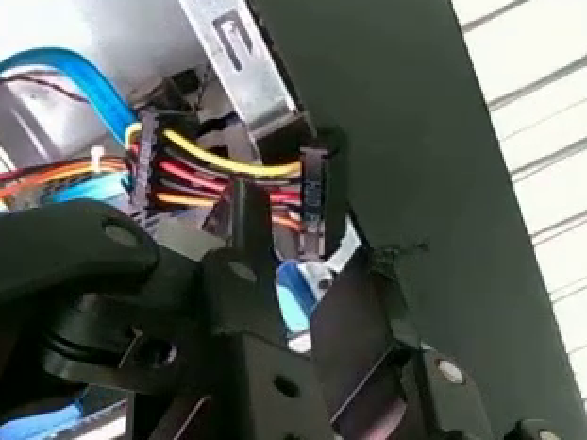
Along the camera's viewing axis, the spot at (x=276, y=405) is 84 millimetres out.
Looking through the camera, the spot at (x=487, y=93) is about 359 millimetres away.
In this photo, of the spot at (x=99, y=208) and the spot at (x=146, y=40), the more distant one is the spot at (x=146, y=40).
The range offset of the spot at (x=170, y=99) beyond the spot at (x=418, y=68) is 141 millimetres.
